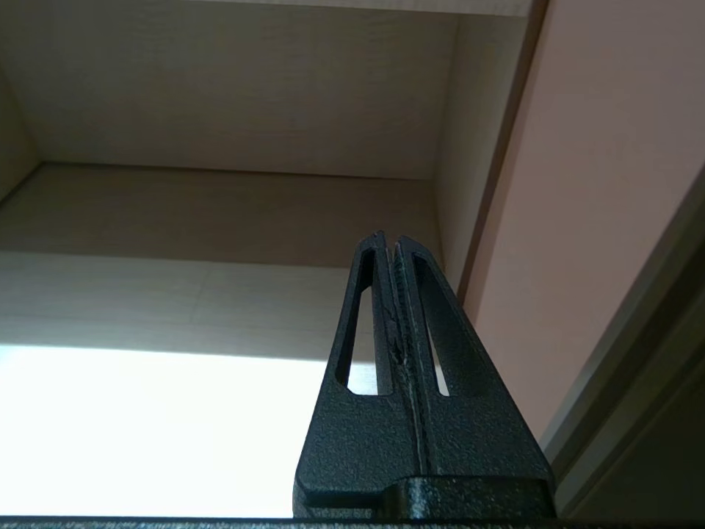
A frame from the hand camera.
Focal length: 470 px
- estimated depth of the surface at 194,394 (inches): 34.0
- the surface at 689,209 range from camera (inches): 11.7
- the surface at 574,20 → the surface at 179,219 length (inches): 39.3
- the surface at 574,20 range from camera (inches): 19.9
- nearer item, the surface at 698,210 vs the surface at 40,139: surface at 698,210
